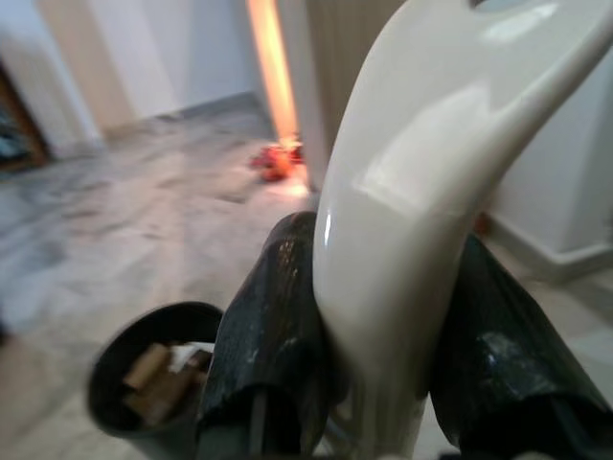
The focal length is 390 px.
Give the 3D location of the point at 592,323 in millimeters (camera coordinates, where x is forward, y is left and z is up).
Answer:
(870, -640, -224)

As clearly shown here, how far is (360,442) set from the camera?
6.8 cm

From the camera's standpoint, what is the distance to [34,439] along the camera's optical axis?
0.894 metres

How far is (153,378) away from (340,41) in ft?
2.878

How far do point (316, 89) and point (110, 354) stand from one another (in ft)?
2.552

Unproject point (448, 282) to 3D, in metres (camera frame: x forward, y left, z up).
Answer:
(0.056, -0.020, -0.008)

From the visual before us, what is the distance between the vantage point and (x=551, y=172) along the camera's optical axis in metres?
0.892

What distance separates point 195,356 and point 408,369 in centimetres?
81.0

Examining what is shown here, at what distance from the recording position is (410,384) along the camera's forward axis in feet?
0.210

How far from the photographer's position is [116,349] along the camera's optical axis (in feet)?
2.570

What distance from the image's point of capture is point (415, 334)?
0.059 m

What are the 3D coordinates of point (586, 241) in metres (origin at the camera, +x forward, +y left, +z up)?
(0.924, -0.666, -0.044)

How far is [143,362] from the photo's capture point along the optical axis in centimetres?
81.9

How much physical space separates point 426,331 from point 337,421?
24 mm

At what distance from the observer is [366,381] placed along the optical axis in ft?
0.201

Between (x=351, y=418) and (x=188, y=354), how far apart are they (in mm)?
828

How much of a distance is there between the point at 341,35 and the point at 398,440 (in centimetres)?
99.9

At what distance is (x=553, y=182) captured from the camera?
2.933ft
